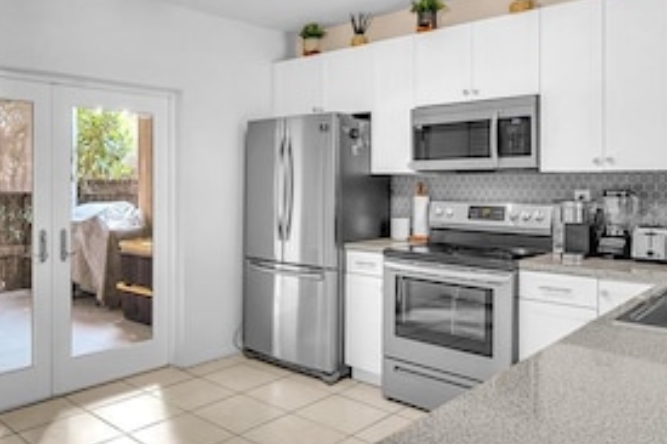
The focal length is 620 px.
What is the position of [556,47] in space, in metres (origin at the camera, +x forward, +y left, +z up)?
(3.46, -1.15, 0.95)

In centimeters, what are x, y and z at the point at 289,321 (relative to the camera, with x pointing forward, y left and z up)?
(423, 34, -66)

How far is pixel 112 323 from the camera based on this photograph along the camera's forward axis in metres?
3.85

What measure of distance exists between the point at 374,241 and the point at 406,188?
518 mm

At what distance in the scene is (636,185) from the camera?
366 cm

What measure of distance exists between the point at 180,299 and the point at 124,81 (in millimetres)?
1517

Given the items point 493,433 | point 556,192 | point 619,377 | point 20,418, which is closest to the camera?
point 493,433

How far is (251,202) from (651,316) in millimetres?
2774

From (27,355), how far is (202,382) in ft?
3.58

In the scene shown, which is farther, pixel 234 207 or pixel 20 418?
pixel 234 207

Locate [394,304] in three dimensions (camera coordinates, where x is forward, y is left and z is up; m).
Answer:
(3.79, -0.32, -0.47)

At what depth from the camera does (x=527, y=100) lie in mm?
3549

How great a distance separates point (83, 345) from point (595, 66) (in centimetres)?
328

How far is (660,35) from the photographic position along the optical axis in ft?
10.5

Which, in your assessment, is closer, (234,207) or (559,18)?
(559,18)

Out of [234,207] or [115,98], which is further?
[234,207]

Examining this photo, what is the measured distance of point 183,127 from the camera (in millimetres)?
4073

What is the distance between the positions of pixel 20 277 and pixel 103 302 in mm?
598

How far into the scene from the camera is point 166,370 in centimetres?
410

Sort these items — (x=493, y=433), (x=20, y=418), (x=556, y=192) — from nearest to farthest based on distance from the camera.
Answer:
(x=493, y=433), (x=20, y=418), (x=556, y=192)

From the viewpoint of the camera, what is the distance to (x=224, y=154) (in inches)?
172

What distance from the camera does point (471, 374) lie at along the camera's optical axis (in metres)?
3.49

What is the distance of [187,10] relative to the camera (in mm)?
4055
